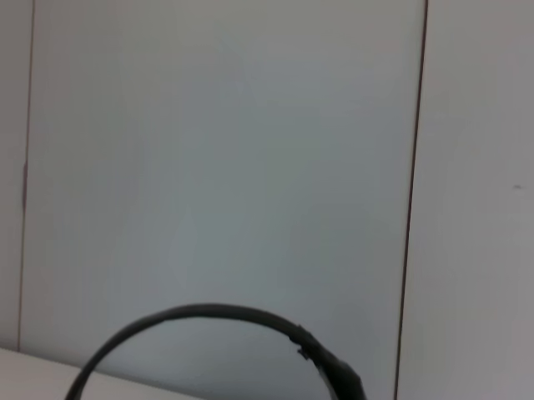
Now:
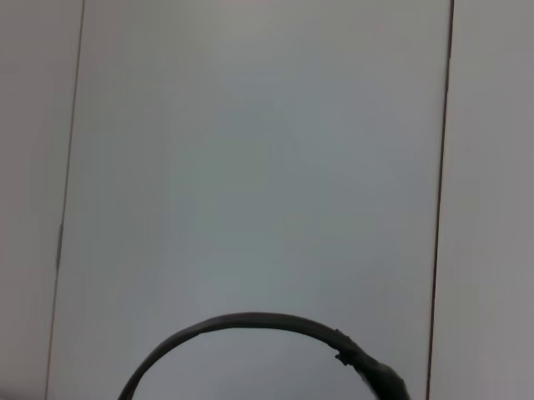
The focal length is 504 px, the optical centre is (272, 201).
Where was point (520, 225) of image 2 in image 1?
[496, 153]
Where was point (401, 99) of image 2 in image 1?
[379, 23]
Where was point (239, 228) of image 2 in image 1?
[212, 164]
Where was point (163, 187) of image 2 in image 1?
[130, 122]
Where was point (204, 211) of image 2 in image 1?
[174, 146]
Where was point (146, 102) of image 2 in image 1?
[108, 30]
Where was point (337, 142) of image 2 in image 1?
[312, 71]
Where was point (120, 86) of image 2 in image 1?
[80, 13]
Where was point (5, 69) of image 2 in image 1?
out of view
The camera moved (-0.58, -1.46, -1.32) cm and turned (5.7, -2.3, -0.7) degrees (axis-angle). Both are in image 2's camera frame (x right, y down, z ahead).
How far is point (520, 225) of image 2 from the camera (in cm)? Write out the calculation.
In image 1: (496, 153)
Lens distortion: small
Corrected for the turn = (496, 153) rotated by (-5.7, 2.3, 0.7) degrees = (520, 206)
Disparity in y = 206 - 225 = -19 px
Pixels from centre = 206 - 201 = 5 px
Depth = (focal length * move down - pixels from centre * move ahead) / disparity = (504 * (-1.46) - 5 * (-1.32)) / (-19) = (-735.84 - (-6.6)) / (-19) = -729.24 / (-19) = 38.4 cm
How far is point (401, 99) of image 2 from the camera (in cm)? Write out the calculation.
In image 1: (379, 23)
Lens distortion: small
Corrected for the turn = (379, 23) rotated by (-5.7, 2.3, 0.7) degrees = (399, 78)
Disparity in y = 78 - 99 = -21 px
Pixels from centre = 78 - 201 = -123 px
Depth = (focal length * move down - pixels from centre * move ahead) / disparity = (504 * (-1.46) - (-123) * (-1.32)) / (-21) = (-735.84 - 162.36) / (-21) = -898.2 / (-21) = 42.8 cm
